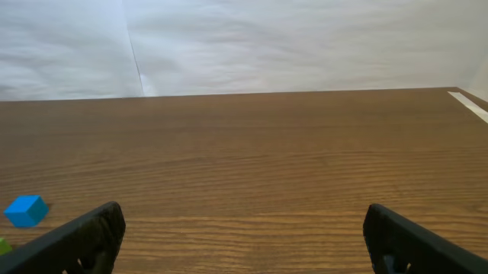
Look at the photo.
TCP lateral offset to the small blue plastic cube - Left 26.3 cm.
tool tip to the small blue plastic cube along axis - 14.2 cm.
